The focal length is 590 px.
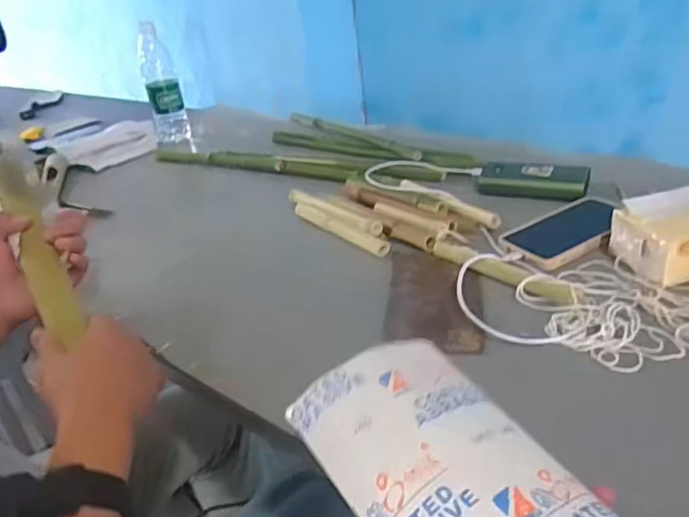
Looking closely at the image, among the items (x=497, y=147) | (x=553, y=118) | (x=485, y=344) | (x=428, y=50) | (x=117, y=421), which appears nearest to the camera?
(x=117, y=421)

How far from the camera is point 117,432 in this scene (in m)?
0.452

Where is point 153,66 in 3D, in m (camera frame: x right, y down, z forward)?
(-0.366, -0.369, 1.143)

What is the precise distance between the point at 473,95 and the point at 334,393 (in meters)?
1.364

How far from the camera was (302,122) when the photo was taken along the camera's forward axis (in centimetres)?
117.9

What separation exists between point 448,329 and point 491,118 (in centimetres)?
112.9

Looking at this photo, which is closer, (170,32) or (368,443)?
(368,443)

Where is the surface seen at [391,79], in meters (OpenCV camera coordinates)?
(0.139, -0.529, 1.737)

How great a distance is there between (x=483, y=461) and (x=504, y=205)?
1.788 ft

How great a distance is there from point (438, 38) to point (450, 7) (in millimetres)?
88

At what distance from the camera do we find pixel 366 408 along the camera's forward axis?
0.343 m

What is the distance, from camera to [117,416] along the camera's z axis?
1.484 feet

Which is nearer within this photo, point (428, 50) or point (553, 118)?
point (553, 118)

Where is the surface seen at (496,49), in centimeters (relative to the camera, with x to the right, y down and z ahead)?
(38.2, -52.6, 146.7)

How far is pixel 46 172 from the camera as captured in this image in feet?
3.500

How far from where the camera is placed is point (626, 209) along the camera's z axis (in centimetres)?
60.3

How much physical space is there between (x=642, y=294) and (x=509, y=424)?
0.306 meters

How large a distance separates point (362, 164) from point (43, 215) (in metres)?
0.469

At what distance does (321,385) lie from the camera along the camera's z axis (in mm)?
363

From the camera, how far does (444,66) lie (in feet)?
5.270

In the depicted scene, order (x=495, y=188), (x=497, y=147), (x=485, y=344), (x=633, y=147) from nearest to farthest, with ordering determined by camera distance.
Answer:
(x=485, y=344) < (x=495, y=188) < (x=497, y=147) < (x=633, y=147)

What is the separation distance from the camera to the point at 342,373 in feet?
1.201

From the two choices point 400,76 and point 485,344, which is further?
point 400,76
